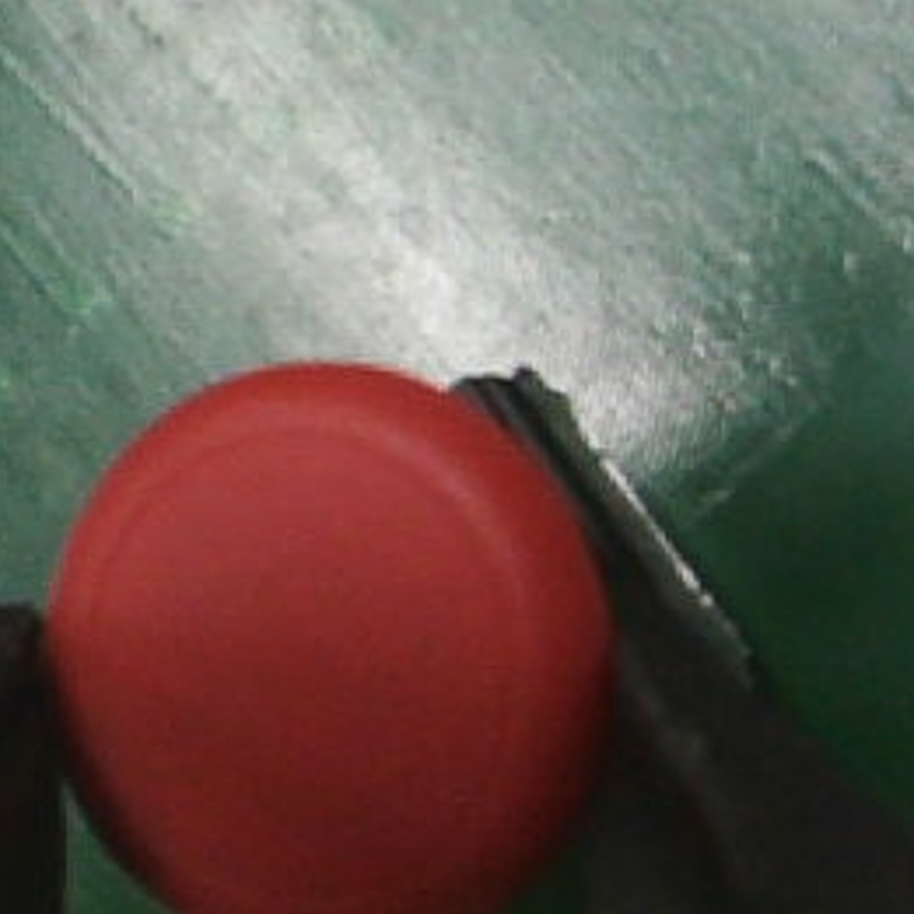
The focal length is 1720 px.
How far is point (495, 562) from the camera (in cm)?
10.5
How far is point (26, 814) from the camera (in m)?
0.098
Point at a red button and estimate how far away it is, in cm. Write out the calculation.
Pixel: (334, 625)
Opposite edges: (67, 718), (603, 611)
Size in the image = sqrt((603 - 67)**2 + (718 - 611)**2) = 547 px
Actual size ~ 3.4 cm
Distance from the camera = focal length * actual size / size in the image = 1720 * 3.4 / 547 = 10.7 cm
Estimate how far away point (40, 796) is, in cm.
10.3
